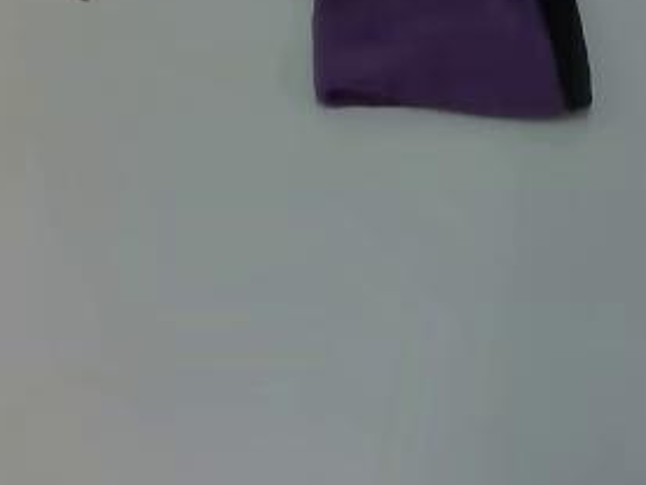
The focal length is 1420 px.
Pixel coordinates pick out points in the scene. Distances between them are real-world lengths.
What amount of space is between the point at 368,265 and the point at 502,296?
0.168 ft

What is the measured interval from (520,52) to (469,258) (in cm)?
9.4

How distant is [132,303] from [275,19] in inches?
5.44

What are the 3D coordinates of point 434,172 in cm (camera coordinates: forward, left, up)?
(55.3, -4.3, 2.7)

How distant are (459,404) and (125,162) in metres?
0.162

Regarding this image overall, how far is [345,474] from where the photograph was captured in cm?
49.6

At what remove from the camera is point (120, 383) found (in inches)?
20.29

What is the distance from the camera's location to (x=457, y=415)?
504 millimetres

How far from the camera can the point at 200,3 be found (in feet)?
1.955

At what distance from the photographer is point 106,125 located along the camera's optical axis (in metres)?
0.568

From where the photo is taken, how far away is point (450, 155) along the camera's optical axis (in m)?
0.556

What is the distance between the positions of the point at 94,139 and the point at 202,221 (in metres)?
0.057

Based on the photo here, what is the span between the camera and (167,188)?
0.554 m

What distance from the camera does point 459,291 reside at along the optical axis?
52.8 centimetres

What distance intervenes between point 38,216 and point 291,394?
121 mm

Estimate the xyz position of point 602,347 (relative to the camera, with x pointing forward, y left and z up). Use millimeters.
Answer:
(514, -102, -39)

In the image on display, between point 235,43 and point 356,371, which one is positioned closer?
point 356,371

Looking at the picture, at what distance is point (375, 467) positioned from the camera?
49.7cm

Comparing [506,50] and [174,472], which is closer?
[174,472]

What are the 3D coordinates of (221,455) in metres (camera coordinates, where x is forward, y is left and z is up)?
(0.501, 0.034, -0.073)

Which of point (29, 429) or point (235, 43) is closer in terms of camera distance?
point (29, 429)
